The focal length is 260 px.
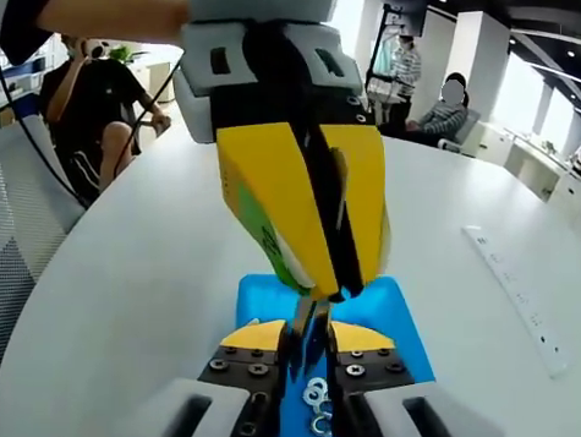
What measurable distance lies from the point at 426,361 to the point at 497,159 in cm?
322.5

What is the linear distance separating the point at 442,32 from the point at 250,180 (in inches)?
191.71

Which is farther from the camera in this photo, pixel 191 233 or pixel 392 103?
pixel 392 103

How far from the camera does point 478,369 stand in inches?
6.60

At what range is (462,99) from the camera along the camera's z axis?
1.60 m

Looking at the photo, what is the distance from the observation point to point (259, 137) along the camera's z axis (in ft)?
0.23

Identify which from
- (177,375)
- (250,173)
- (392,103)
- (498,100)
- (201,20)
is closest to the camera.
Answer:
(250,173)

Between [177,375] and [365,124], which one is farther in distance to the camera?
[177,375]

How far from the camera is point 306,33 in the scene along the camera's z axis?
0.345ft

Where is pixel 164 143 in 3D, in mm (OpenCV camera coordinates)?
(-266, -152, 479)

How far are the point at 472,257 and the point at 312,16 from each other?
365 mm

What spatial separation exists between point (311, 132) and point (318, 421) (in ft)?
0.59

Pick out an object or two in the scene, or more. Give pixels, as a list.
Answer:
- tweezers [308, 327]

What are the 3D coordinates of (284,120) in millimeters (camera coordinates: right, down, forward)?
(-2, -29, 74)

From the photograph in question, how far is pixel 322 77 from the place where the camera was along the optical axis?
0.294 ft

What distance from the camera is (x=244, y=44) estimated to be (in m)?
0.10

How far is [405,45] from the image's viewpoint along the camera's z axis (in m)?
1.49

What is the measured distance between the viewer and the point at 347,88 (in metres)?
0.09
